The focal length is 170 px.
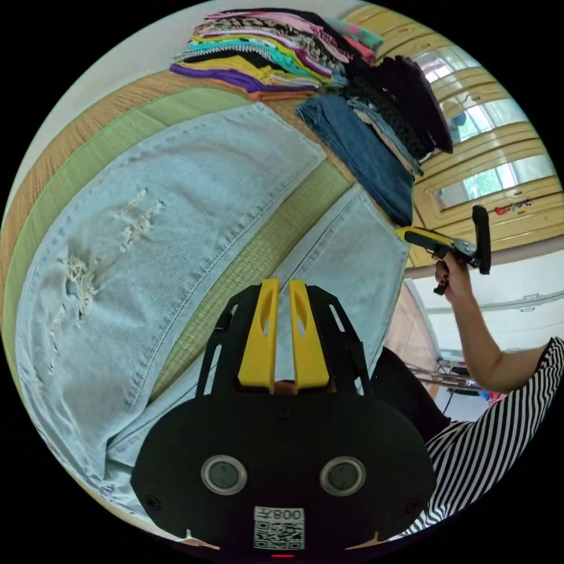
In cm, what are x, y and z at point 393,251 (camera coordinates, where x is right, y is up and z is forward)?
(23.6, 8.0, 31.0)

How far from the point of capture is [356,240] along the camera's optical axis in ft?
0.898

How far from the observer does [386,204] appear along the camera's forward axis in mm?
320

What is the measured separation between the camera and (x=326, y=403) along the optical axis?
0.161ft

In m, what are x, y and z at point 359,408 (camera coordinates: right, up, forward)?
(0.026, -0.043, 0.046)

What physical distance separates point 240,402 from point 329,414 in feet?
0.103

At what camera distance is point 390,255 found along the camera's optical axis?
30.5cm

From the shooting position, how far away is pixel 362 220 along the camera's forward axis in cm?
28.5

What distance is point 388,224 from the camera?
0.318 m

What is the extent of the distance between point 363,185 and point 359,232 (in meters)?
0.131

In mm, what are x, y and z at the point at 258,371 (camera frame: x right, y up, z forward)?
(-11, -35, 65)

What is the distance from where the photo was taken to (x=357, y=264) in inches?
10.70

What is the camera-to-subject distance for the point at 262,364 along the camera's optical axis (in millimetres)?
68

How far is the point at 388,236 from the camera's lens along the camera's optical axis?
1.016 feet

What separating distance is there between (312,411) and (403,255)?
1.297 ft
